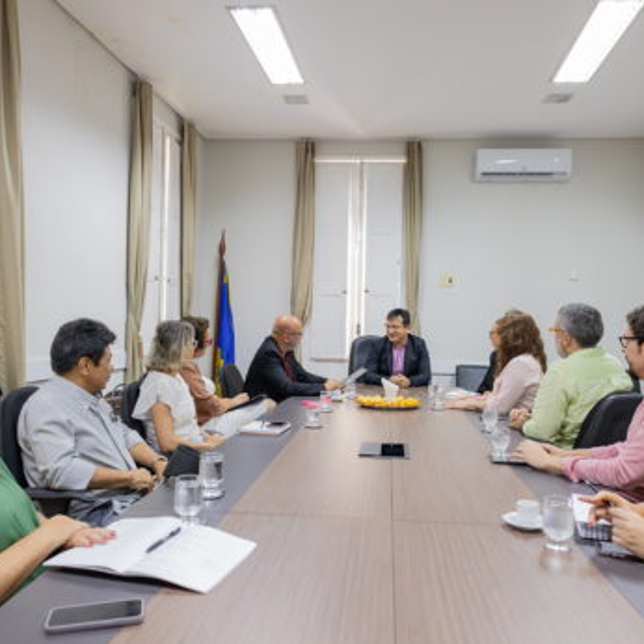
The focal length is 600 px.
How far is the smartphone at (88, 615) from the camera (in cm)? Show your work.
Opposite edges: (45, 620), (143, 610)
True size across the line of sight ≈ 17.8 cm
Apparent size = √((143 − 45)² + (620 − 610)²) = 99 px
Depth = focal length × true size ÷ apparent size = 600 × 17.8 ÷ 99 = 107.9 cm
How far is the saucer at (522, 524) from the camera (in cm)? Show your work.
Opposite edges: (501, 518), (542, 525)
True size across the line of sight ≈ 10.9 cm
Apparent size = √((542 − 501)² + (525 − 518)²) = 42 px
Depth = focal length × true size ÷ apparent size = 600 × 10.9 ÷ 42 = 155.7 cm
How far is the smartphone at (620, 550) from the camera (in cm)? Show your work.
Opposite edges: (596, 549), (638, 557)
True size across the line of sight ≈ 10.1 cm
Apparent size = √((638 − 596)² + (557 − 549)²) = 43 px
Depth = focal length × true size ÷ apparent size = 600 × 10.1 ÷ 43 = 140.9 cm
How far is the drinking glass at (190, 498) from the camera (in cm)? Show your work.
Opposite edges: (189, 474), (189, 523)
True size across the line of sight ≈ 12.5 cm
Apparent size = 523 − 474 = 49 px
Depth = focal length × true size ÷ apparent size = 600 × 12.5 ÷ 49 = 153.1 cm
